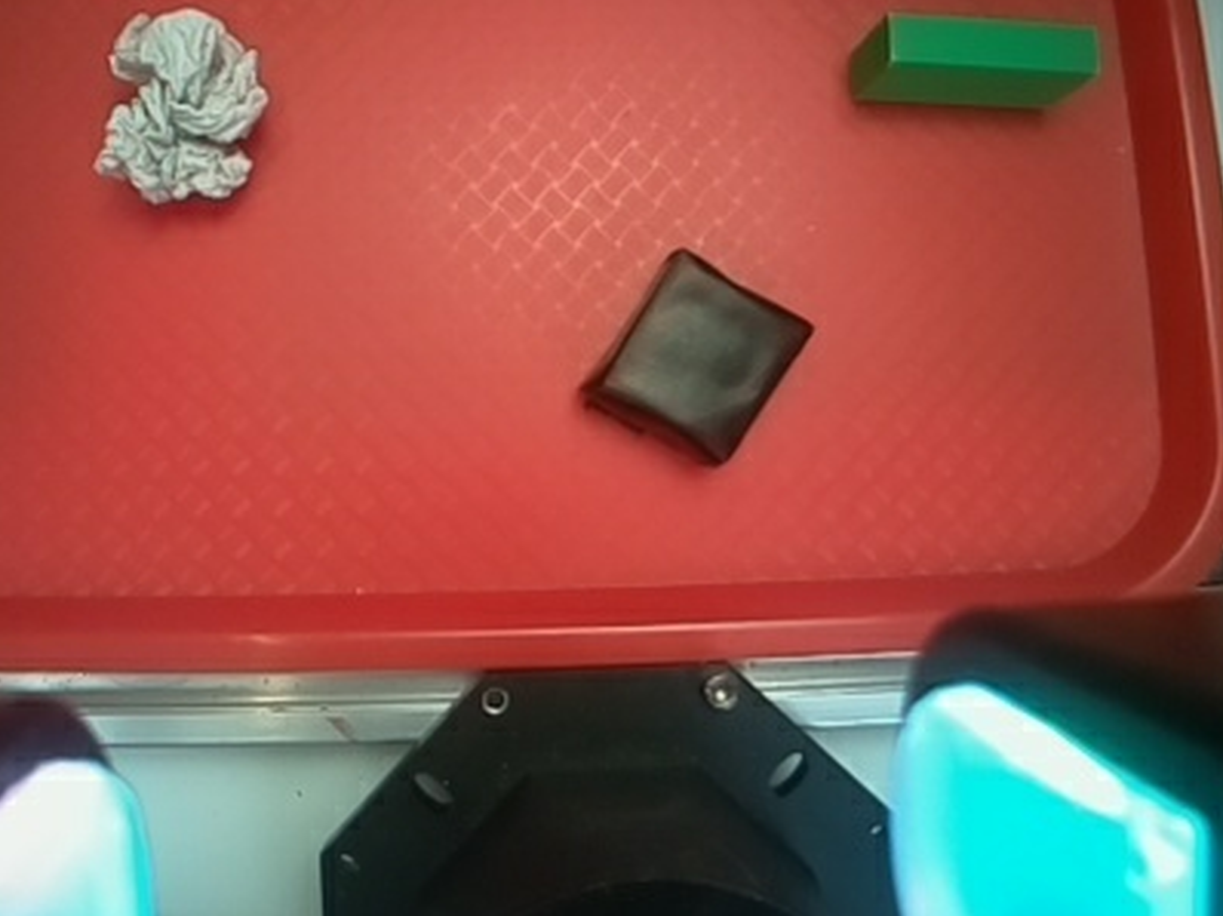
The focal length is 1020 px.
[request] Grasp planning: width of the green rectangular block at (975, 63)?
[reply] 1.1 inches.
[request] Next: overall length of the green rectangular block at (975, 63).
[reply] 2.8 inches.
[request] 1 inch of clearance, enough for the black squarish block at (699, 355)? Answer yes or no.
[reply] No.
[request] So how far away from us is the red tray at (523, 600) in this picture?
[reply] 11.1 inches.
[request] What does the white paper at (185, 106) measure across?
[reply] 1.4 inches.
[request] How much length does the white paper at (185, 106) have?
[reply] 2.0 inches.
